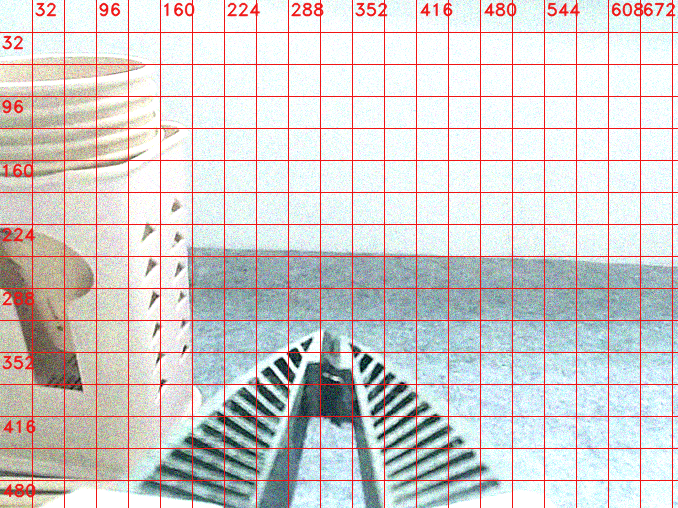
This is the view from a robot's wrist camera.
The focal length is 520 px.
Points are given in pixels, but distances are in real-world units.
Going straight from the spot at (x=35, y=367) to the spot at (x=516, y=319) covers 32.2 centimeters.
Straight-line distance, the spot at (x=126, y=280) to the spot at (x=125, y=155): 4.8 centimeters.
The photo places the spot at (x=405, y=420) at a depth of 9.9 centimeters.
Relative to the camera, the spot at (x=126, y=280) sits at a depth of 20.9 centimeters.
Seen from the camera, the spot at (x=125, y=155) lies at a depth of 19.6 centimeters.
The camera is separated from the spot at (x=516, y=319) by 41.0 centimeters.
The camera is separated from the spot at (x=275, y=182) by 46.1 centimeters.
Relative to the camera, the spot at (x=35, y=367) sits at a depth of 23.2 centimeters.
